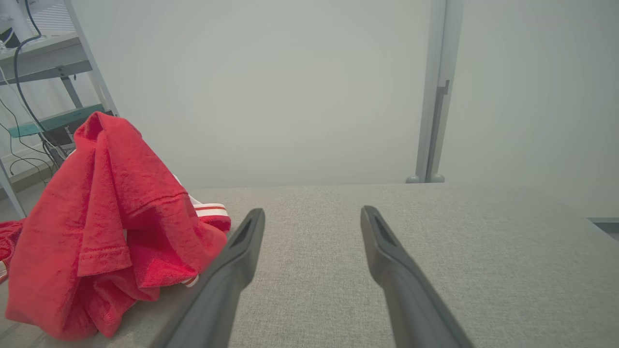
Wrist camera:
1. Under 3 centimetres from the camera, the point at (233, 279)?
nope
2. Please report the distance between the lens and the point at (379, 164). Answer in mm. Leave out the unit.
709
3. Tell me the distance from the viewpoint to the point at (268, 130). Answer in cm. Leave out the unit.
71.1
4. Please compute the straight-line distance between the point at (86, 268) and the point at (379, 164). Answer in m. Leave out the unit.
0.662
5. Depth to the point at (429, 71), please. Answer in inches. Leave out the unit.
23.0
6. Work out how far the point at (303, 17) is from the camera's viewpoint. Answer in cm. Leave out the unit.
56.5
